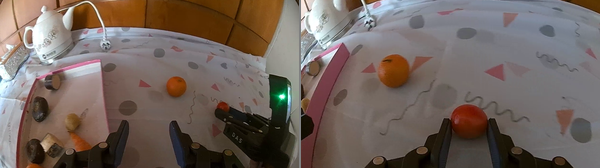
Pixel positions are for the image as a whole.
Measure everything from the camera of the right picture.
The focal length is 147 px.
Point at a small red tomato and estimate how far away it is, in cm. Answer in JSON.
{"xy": [469, 121], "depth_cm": 10.9}
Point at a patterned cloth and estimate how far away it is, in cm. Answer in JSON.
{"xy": [543, 84], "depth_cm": 15.6}
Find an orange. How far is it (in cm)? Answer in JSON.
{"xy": [393, 70], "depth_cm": 14.4}
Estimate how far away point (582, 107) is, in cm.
13.0
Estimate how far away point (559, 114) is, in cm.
13.0
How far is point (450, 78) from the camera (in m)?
0.169
